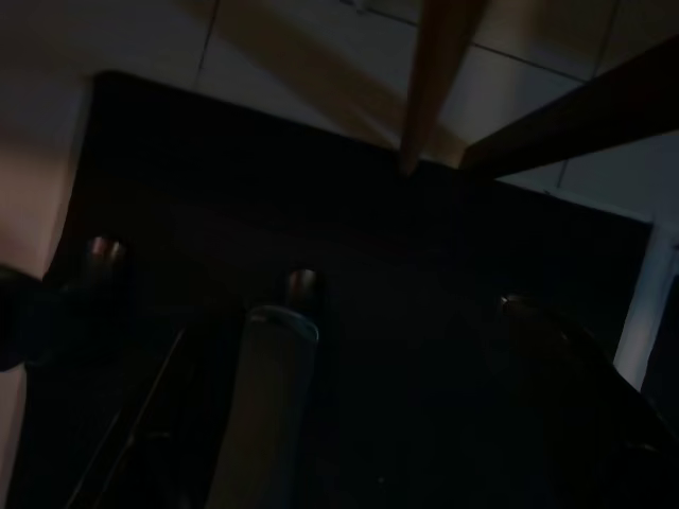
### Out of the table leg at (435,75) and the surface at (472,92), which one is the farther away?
Farther: the surface at (472,92)

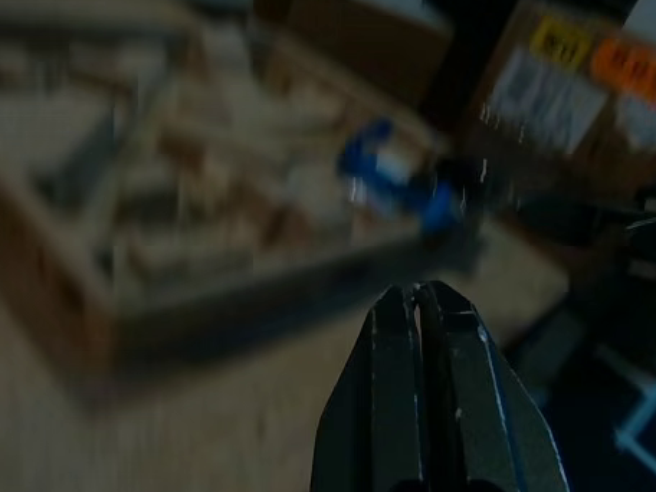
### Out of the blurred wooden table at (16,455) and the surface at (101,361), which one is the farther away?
Farther: the surface at (101,361)

